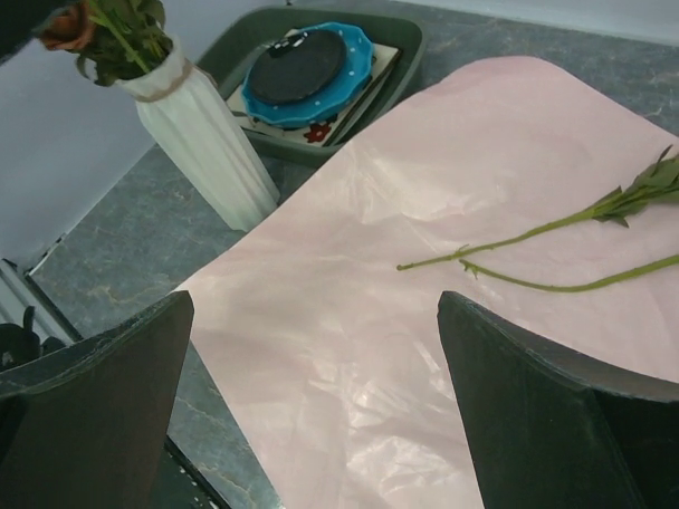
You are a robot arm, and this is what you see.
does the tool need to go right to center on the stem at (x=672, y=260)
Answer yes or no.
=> Yes
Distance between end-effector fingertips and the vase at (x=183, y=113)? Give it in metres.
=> I'd put it at 0.322 m.
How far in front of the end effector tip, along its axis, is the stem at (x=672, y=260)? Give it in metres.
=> Close to 0.160 m.
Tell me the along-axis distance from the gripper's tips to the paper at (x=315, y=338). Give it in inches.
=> 5.5 in.
